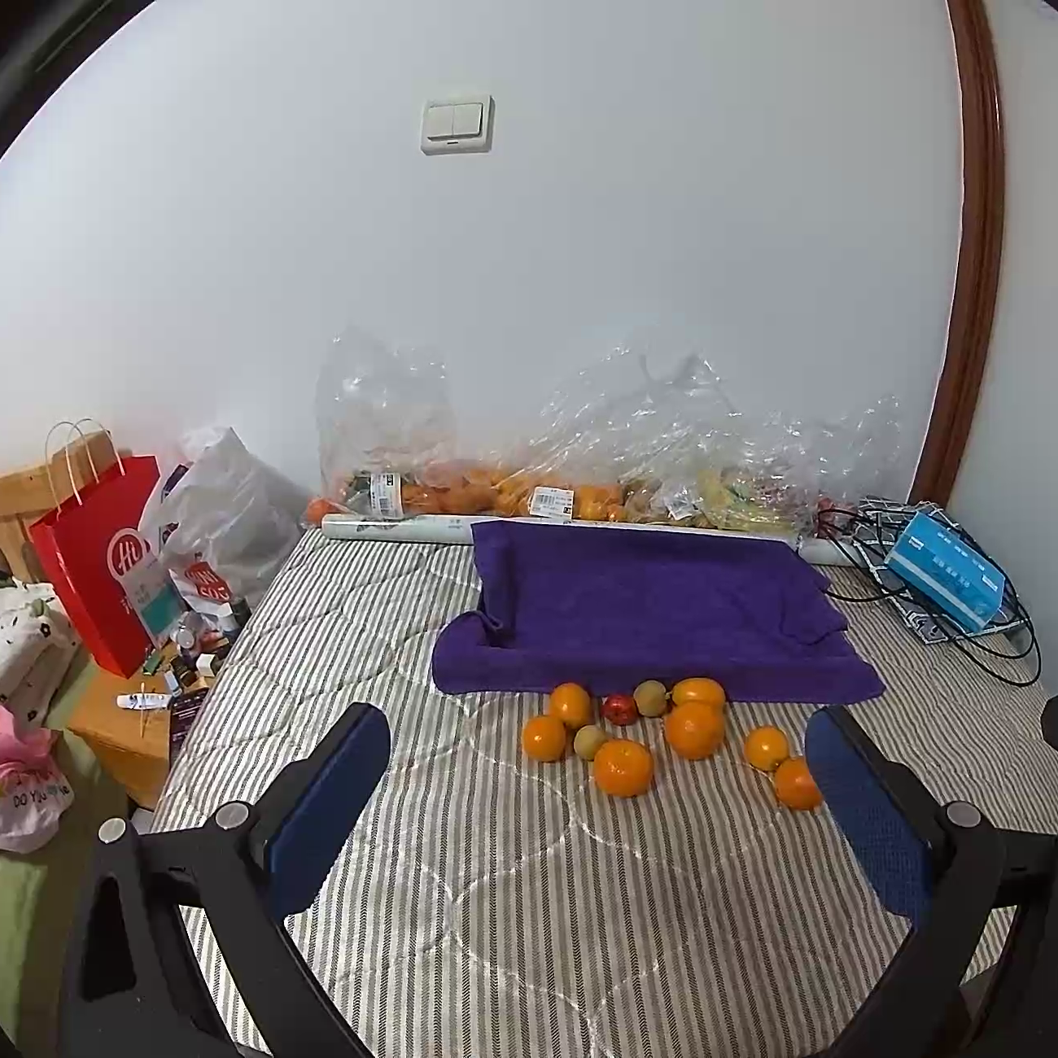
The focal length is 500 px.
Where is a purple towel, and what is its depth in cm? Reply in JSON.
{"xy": [609, 611], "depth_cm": 48.4}
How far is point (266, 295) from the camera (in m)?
0.503
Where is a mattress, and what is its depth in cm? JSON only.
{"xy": [500, 909], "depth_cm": 24.1}
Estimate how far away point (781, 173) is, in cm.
48.9
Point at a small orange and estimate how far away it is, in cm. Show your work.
Position in the image: (622, 766)
Opposite edges: (592, 768), (653, 768)
Apparent size = 653 - 592 = 61 px
Actual size ≈ 4.0 cm
Distance = focal length · actual size / apparent size = 500 · 4.0 / 61 = 32.8 cm
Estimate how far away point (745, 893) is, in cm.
25.7
